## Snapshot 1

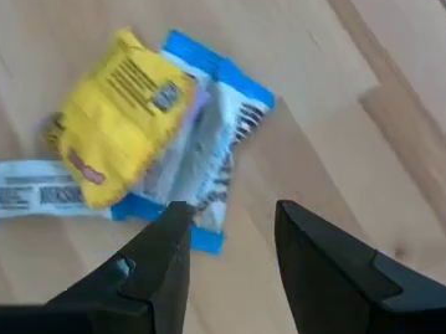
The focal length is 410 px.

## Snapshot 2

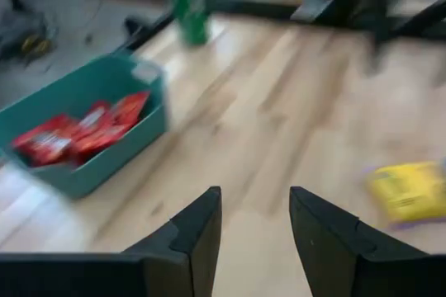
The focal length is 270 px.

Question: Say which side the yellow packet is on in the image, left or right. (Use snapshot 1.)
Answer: left

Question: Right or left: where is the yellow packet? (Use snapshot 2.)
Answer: right

